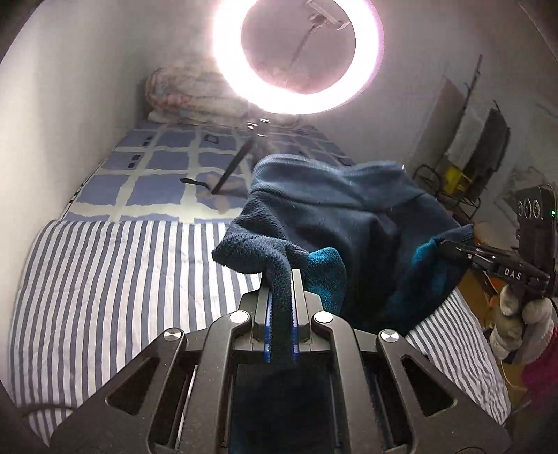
how far is pixel x=190, y=104 from the striped quilt located at x=105, y=279 in real life
Measure in m. Round it.

roughly 0.72 meters

What depth would a depth sensor at the camera report for pixel x=193, y=308, in m? Round it.

roughly 0.25 meters

Quick check: how far is pixel x=387, y=149 from pixel x=193, y=308, in m? Round it.

roughly 2.20 meters

